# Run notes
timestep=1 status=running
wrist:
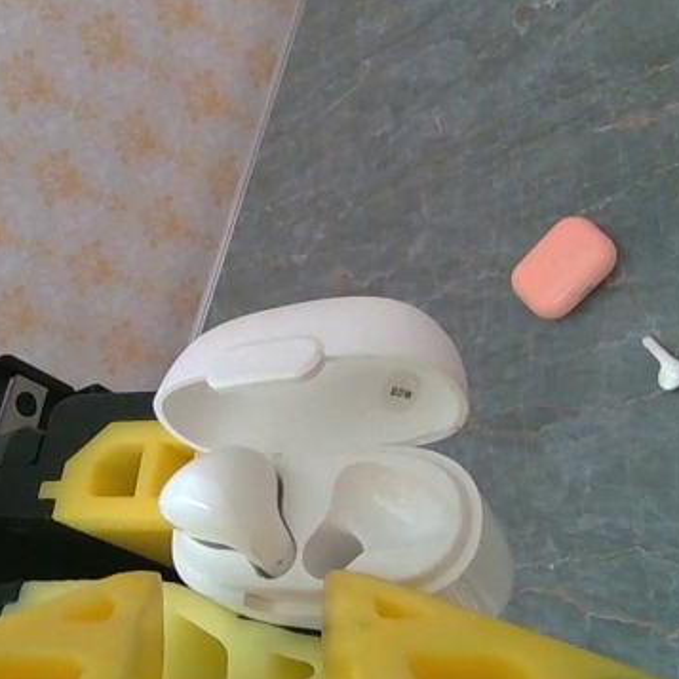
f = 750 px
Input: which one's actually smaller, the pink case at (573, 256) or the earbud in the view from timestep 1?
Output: The earbud.
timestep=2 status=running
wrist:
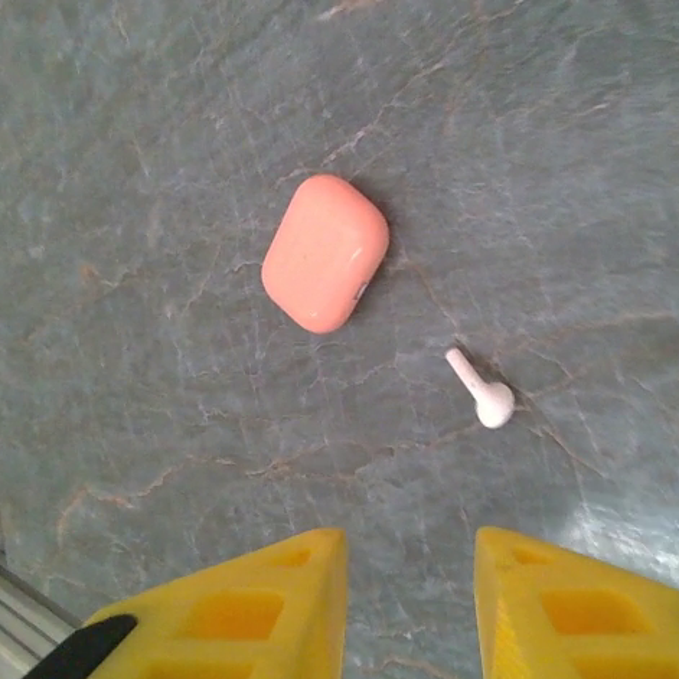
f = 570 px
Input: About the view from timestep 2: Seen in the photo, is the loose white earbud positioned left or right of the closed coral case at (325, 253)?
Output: Right.
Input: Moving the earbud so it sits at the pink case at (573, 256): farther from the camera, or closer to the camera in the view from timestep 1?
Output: Farther.
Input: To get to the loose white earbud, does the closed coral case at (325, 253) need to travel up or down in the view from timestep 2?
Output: Down.
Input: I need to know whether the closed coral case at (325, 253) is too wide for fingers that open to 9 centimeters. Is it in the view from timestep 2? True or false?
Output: False.
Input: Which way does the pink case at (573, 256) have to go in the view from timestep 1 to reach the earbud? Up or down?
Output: Down.
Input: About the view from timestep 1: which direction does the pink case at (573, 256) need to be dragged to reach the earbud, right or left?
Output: Left.
